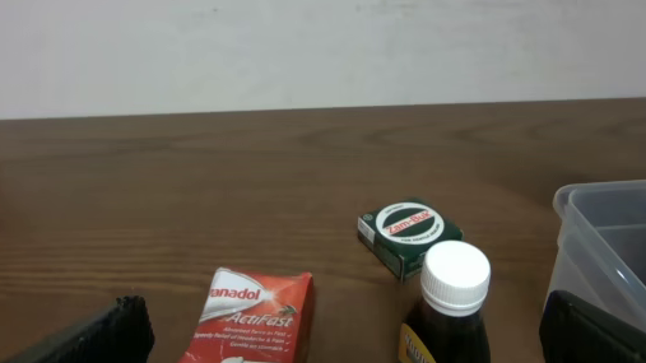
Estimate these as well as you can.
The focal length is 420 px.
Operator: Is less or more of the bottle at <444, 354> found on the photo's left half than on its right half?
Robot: less
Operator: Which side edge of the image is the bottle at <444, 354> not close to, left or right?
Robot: left
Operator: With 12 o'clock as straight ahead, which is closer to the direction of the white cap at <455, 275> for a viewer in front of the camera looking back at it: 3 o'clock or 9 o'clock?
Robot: 9 o'clock
